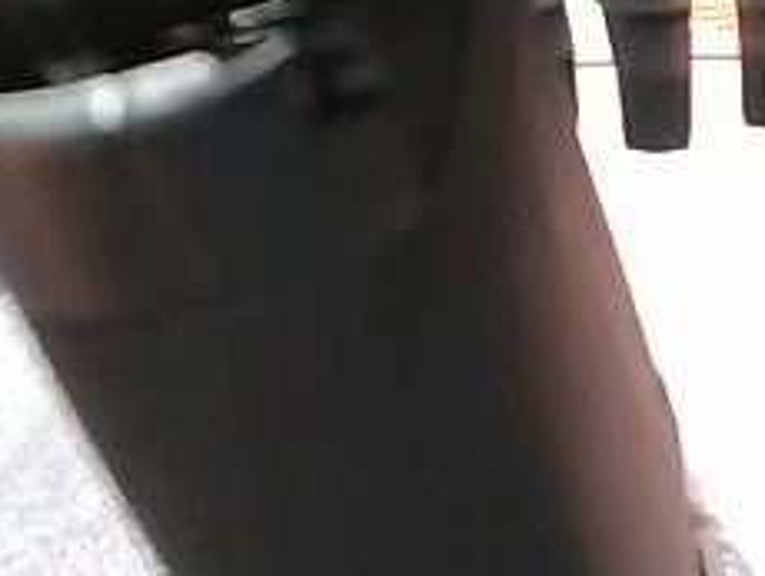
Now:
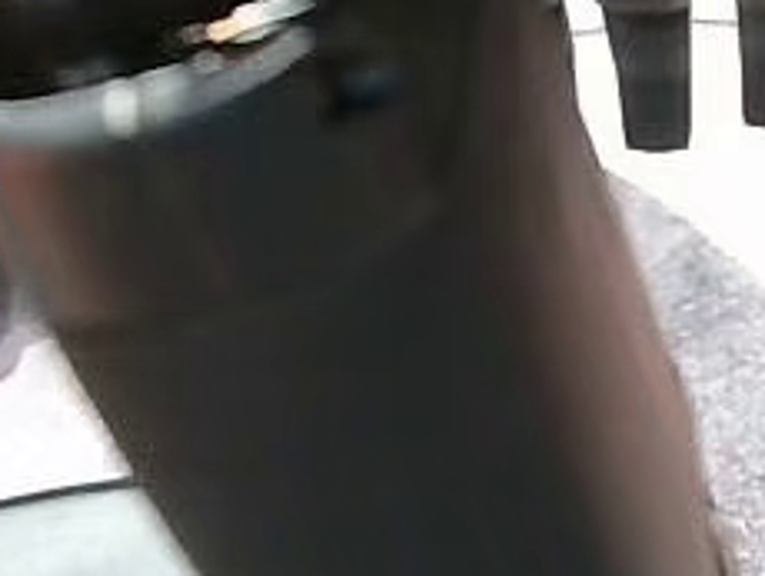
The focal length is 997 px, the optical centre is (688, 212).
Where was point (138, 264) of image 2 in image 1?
on the gripper
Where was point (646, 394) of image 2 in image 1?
on the gripper
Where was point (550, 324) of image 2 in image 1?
on the gripper
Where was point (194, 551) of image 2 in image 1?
on the gripper
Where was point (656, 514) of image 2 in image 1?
on the gripper
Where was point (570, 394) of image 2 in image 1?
on the gripper
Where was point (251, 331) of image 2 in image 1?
on the gripper
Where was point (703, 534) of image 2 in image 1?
on the gripper
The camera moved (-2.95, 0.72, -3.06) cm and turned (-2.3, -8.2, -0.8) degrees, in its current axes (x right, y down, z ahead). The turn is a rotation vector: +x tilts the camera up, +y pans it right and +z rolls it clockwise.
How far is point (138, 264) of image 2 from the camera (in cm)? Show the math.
In image 1: it moves with the camera, so can't triangulate
Depth ≈ 5.0 cm
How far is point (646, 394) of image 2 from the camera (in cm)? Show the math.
In image 1: it moves with the camera, so can't triangulate
Depth ≈ 7.5 cm
